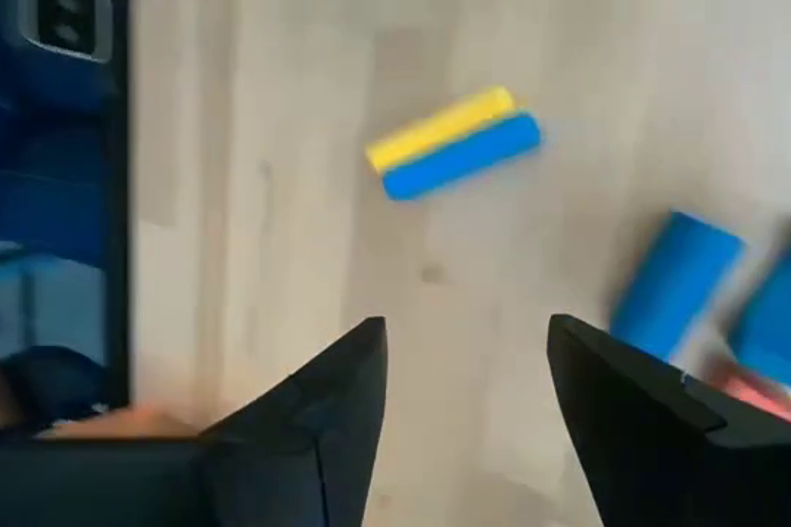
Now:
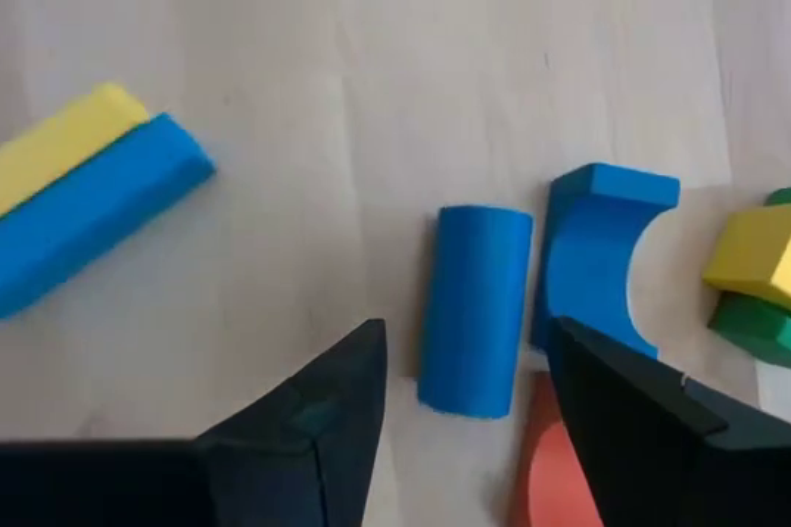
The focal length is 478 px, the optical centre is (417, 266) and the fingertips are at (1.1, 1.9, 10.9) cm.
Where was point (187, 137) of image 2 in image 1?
[534, 126]
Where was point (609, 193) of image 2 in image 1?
out of view
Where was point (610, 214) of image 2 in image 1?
out of view
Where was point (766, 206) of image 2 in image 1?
out of view
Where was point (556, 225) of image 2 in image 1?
[789, 260]
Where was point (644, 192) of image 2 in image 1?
out of view
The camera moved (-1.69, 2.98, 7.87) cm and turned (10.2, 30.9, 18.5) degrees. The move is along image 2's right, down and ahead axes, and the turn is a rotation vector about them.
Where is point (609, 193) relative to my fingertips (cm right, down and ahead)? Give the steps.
In image 1: out of view, so can't triangulate
Depth ≈ 14.3 cm
Right of the camera = (x - centre x) * depth / focal length = (609 - 417) * 14.3 / 478 = 5.7 cm
Down from the camera = (y - centre y) * depth / focal length = (193 - 266) * 14.3 / 478 = -2.2 cm
Offset = (right, down, depth) - fingertips = (5.7, -2.2, 14.3) - (1.1, 1.9, 10.9) = (4.6, -4.1, 3.4) cm
Would closing now pinch that exact spot? no
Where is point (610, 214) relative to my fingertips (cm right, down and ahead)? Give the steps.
In image 1: out of view, so can't triangulate
Depth ≈ 15.0 cm
Right of the camera = (x - centre x) * depth / focal length = (610 - 417) * 15.0 / 478 = 6.1 cm
Down from the camera = (y - centre y) * depth / focal length = (214 - 266) * 15.0 / 478 = -1.6 cm
Offset = (right, down, depth) - fingertips = (6.1, -1.6, 15.0) - (1.1, 1.9, 10.9) = (5.0, -3.5, 4.1) cm
Would closing now pinch that exact spot? no
